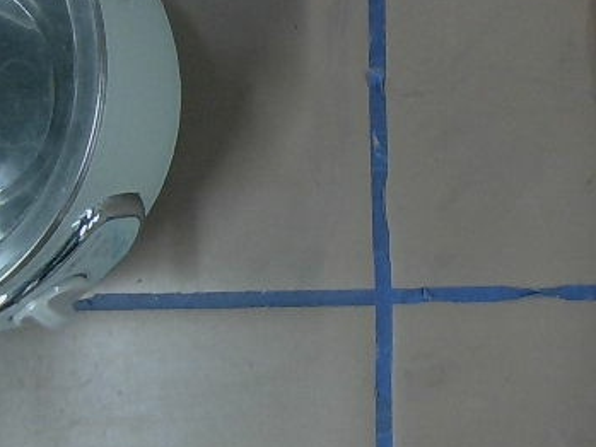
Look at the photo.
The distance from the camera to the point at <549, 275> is 18.2 inches.
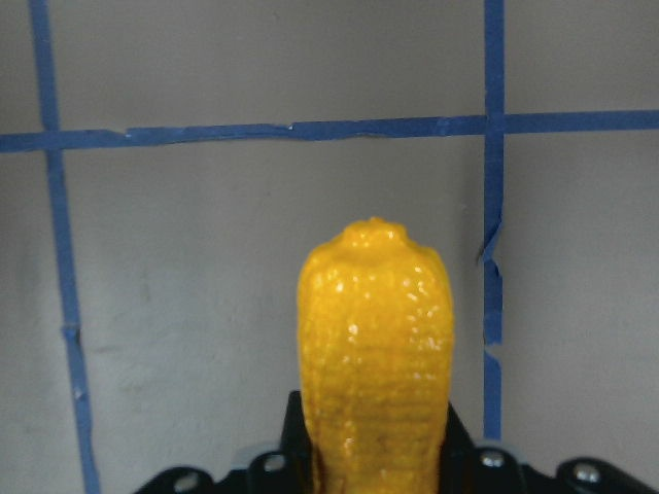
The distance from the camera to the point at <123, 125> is 10.0 inches.
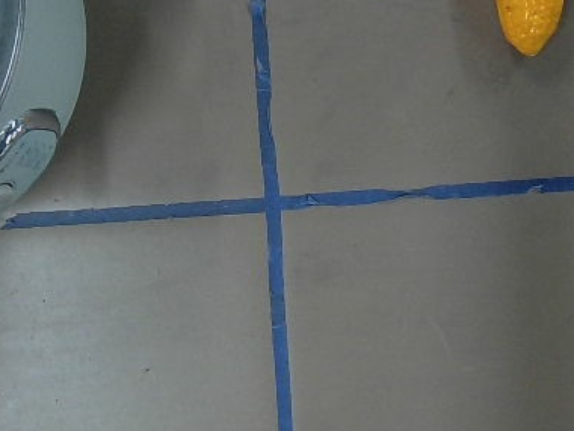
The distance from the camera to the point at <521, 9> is 17.4 inches.
